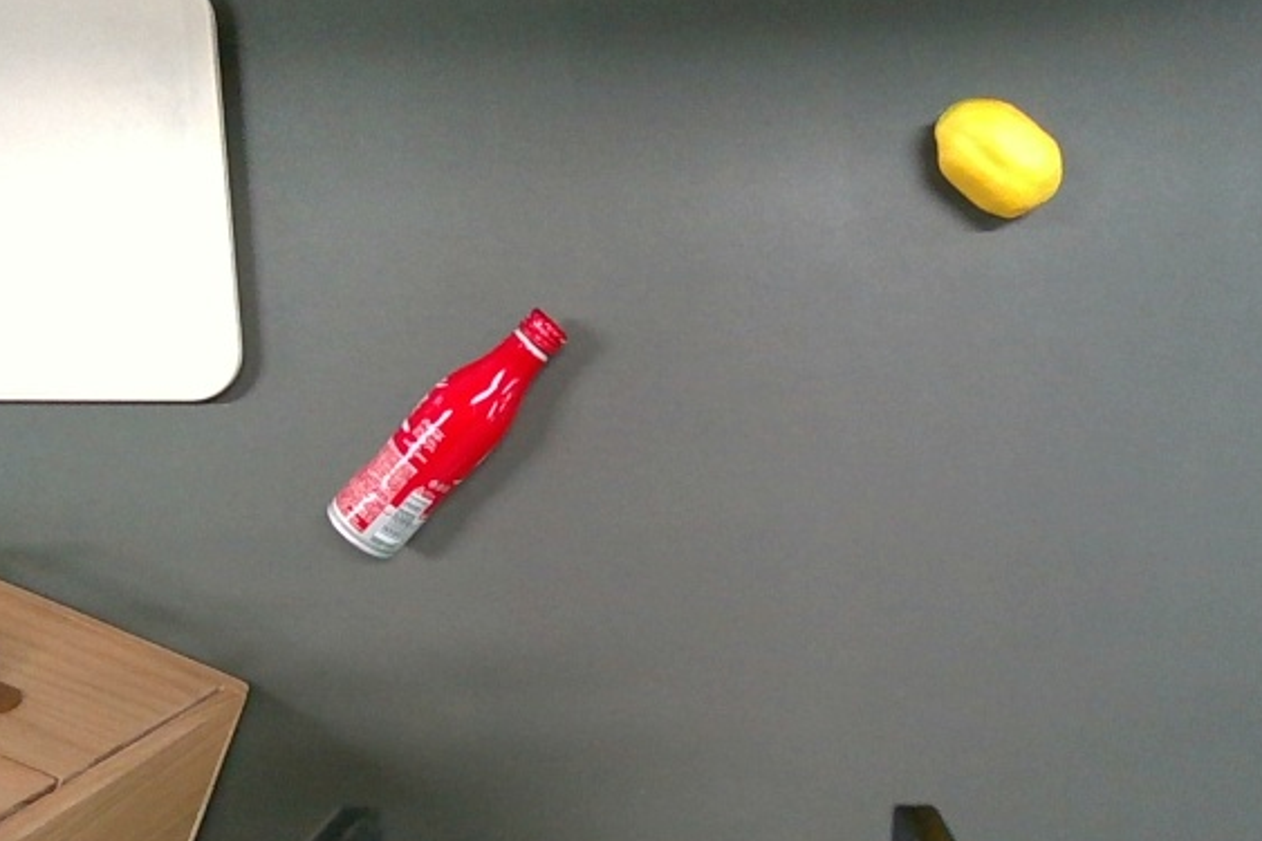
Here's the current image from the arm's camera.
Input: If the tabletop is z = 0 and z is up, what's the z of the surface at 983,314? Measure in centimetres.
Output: around 0.0 cm
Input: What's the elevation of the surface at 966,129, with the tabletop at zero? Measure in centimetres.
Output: around 4.7 cm
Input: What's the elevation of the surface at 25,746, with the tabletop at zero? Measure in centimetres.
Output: around 15.3 cm
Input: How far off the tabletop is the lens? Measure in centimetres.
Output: around 58.3 cm
